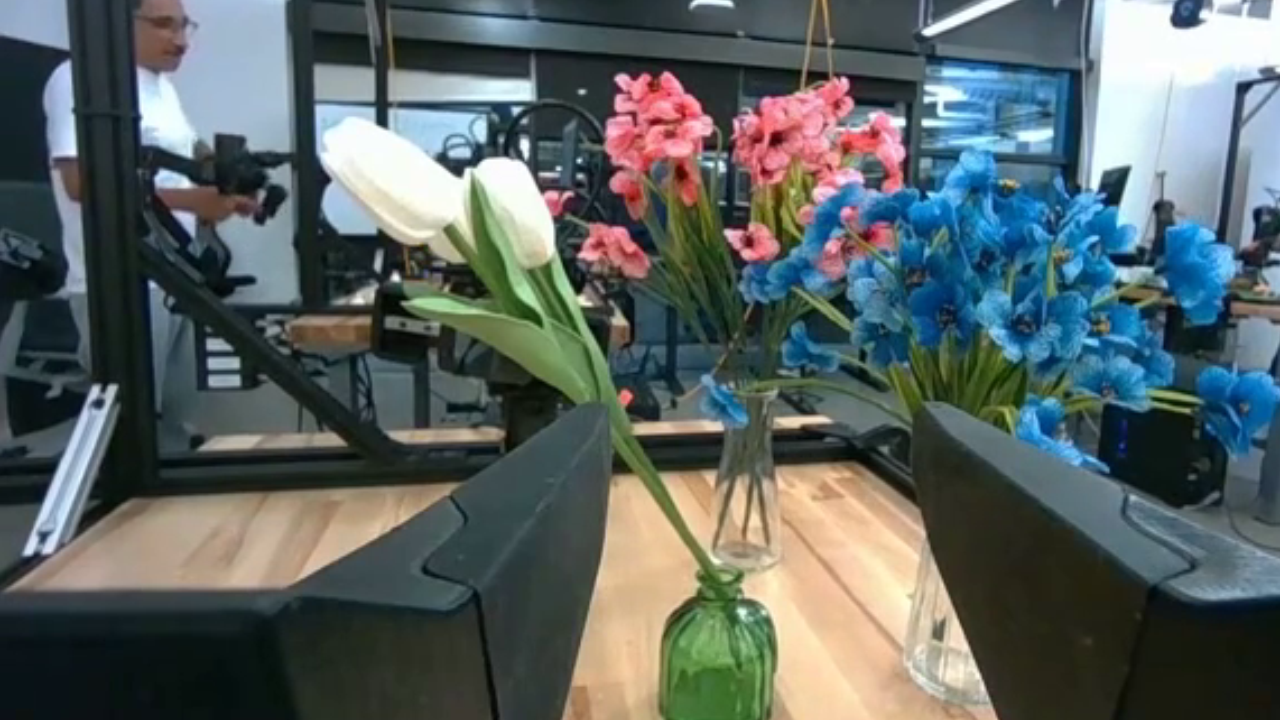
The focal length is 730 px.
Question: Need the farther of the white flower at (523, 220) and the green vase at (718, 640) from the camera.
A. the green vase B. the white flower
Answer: A. the green vase

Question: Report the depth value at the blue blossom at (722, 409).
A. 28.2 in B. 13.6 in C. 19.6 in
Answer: C. 19.6 in

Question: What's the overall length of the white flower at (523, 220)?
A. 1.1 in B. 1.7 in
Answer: B. 1.7 in

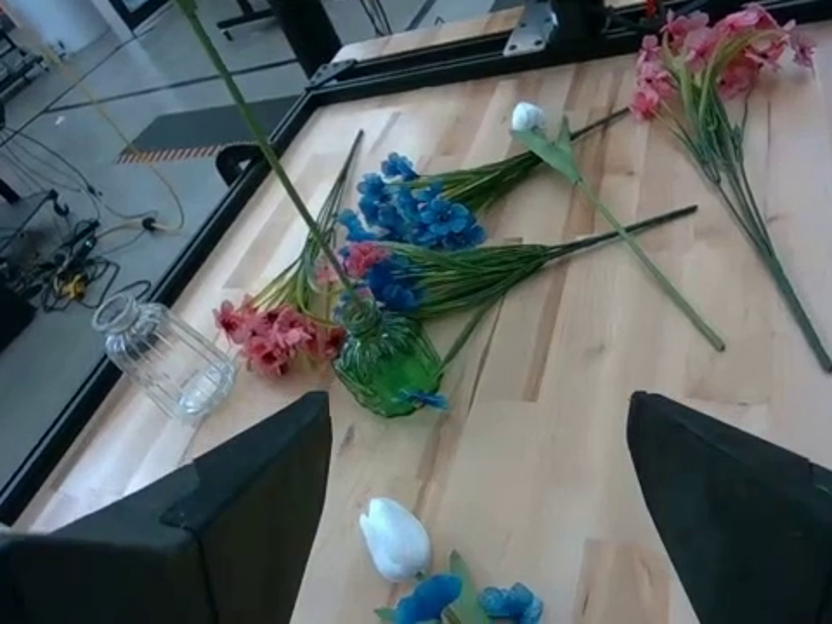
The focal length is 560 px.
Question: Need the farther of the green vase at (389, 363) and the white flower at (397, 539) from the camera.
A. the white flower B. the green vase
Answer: B. the green vase

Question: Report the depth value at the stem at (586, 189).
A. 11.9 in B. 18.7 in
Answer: B. 18.7 in

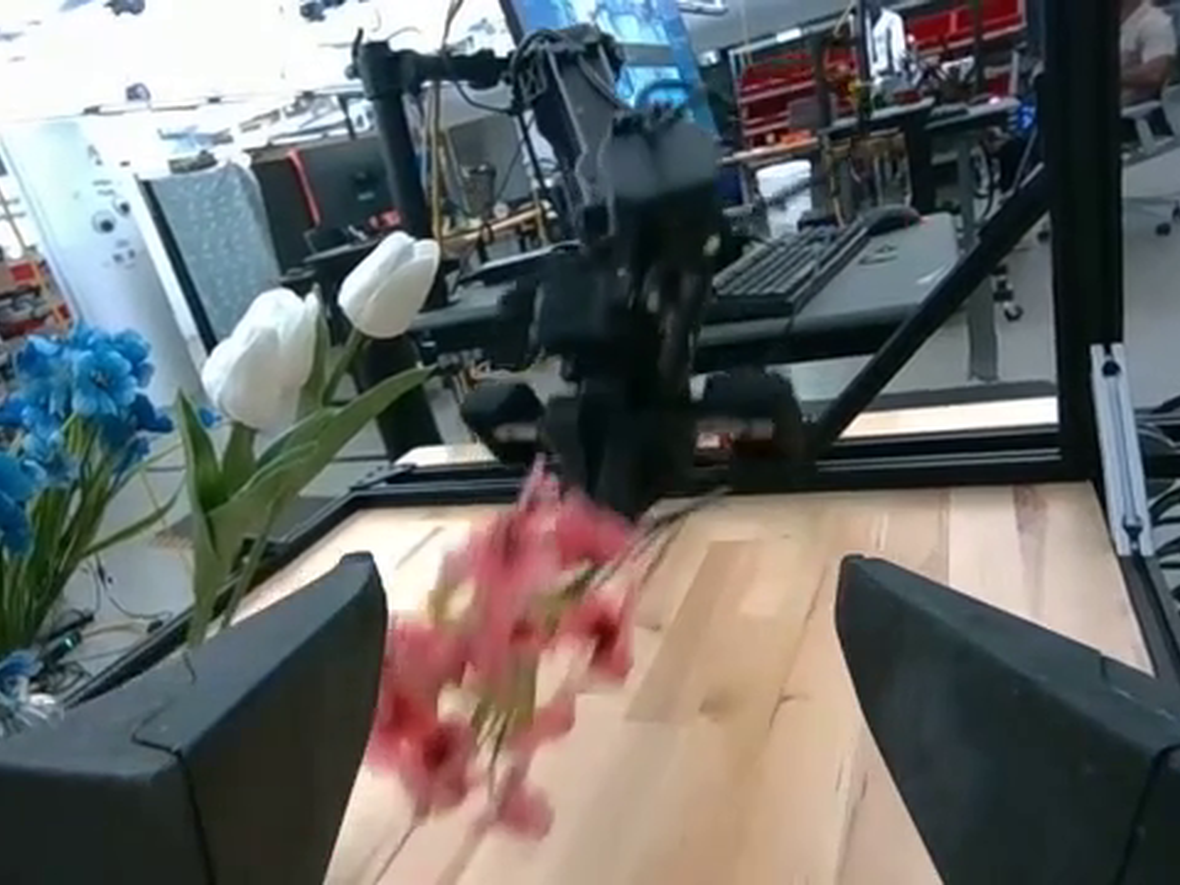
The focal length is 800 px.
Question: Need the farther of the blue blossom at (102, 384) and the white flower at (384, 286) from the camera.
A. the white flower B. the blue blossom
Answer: B. the blue blossom

